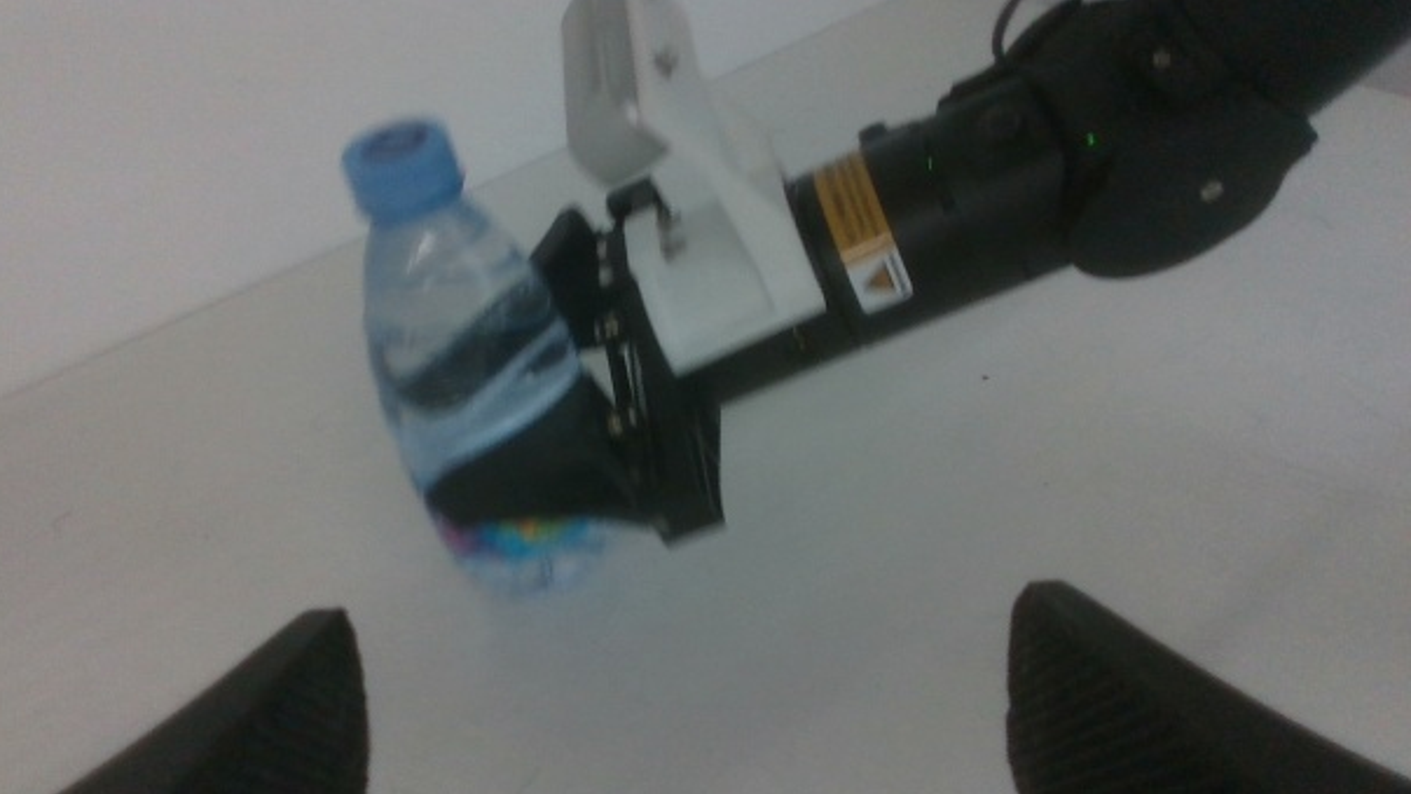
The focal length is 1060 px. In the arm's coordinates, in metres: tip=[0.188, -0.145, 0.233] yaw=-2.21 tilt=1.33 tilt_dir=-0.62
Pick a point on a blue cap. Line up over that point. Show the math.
Blue cap: pixel (398, 162)
Where the gripper would land: below the image
Error right in the image ≈ -0.074 m
Error up in the image ≈ 0.187 m
Image right, in the arm's axes = (cos(yaw), sin(yaw)) = (cos(-2.21), sin(-2.21)) = (-0.597, -0.803)
Image up, in the arm's axes = (-sin(yaw), cos(yaw)) = (0.803, -0.597)
Move = error right × image right + error up × image up = -0.074 × (-0.597, -0.803) + 0.187 × (0.803, -0.597) = (0.194, -0.052) m
New position = tip + move = (0.188, -0.145) + (0.194, -0.052) = (0.382, -0.197) m
Length of the move = √(0.194² + (-0.052)²) = 0.201 m
Already lined up (within 0.02 m)? 0.201 ≥ 0.02, so no
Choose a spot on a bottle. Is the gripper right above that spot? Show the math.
Bottle: pixel (471, 352)
Where the gripper would land: below the image
Error right in the image ≈ -0.063 m
Error up in the image ≈ 0.165 m
Image right, in the arm's axes = (cos(yaw), sin(yaw)) = (cos(-2.21), sin(-2.21)) = (-0.597, -0.803)
Image up, in the arm's axes = (-sin(yaw), cos(yaw)) = (0.803, -0.597)
Move = error right × image right + error up × image up = -0.063 × (-0.597, -0.803) + 0.165 × (0.803, -0.597) = (0.170, -0.048) m
New position = tip + move = (0.188, -0.145) + (0.170, -0.048) = (0.358, -0.193) m
Length of the move = √(0.170² + (-0.048)²) = 0.177 m
Lined up (within 0.02 m)? 0.177 ≥ 0.02, so no
